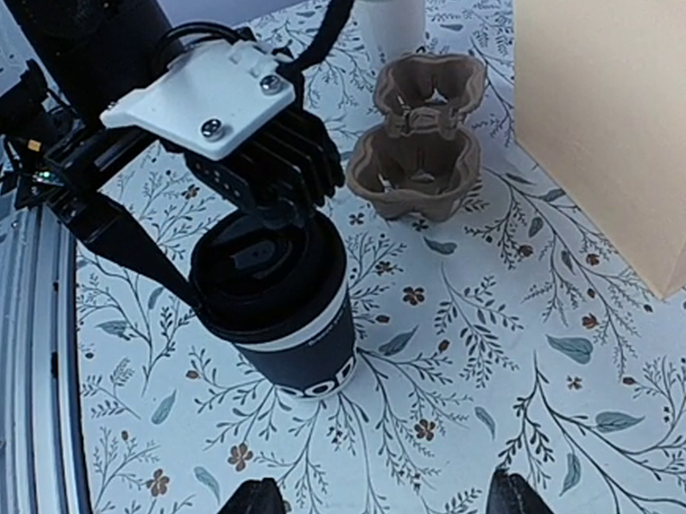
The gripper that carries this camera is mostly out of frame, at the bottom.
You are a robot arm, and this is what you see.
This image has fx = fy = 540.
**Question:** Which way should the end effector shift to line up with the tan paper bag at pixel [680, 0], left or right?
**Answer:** right

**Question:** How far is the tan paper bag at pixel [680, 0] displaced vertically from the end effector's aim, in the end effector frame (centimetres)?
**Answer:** up: 9.5 cm

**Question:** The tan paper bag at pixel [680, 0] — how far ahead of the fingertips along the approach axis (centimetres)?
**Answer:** 19.3 cm

